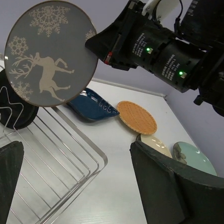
Question: Please estimate how far the deer plate at x=50, y=52 lies ahead of the gripper tips along its pointing axis. No need to be exact.
Answer: 0.28 metres

Question: How far across, left or right, is the deer plate at x=50, y=52 from the jaws? No need to be exact.
Answer: 0.06 metres to the left

Question: find the forward offset of the black plate at x=13, y=106 from the fingertips along the tool axis
No need to be exact.
Answer: 0.24 metres

Question: Before grasping the black plate at x=13, y=106, does the gripper need to go left?
Answer: Yes

